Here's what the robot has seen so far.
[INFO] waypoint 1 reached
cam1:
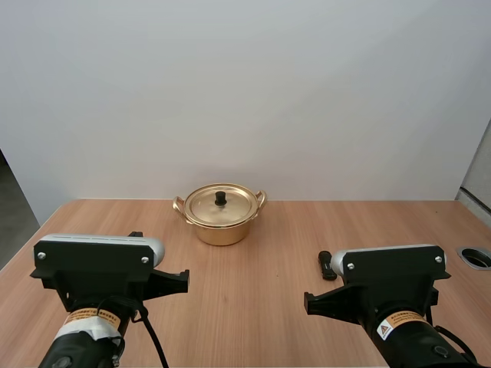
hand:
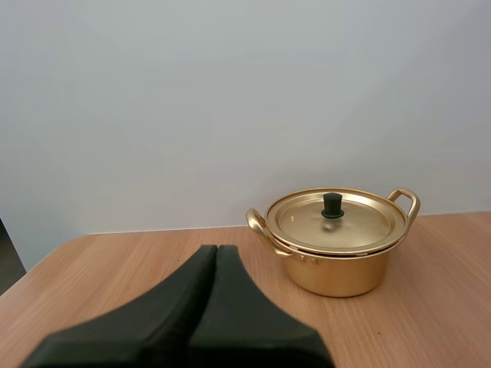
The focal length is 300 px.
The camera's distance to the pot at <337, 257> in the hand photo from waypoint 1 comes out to 303 millimetres.
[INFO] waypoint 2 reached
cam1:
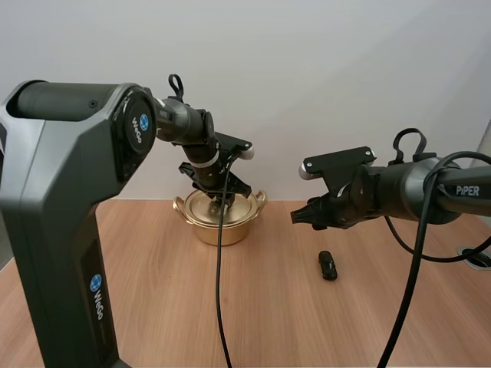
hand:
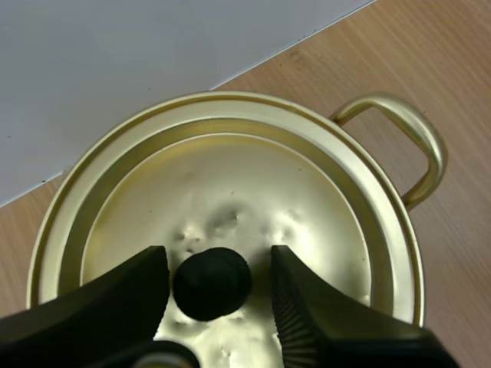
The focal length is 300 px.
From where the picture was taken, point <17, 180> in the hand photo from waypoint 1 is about 492 millimetres away.
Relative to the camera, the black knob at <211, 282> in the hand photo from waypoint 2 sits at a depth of 110 millimetres.
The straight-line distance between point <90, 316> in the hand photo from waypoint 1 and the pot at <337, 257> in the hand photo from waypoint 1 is 286 millimetres.
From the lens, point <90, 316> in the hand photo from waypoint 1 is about 340 millimetres away.
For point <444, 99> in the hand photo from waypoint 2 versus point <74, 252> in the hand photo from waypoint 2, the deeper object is point <444, 99> in the hand photo from waypoint 2.
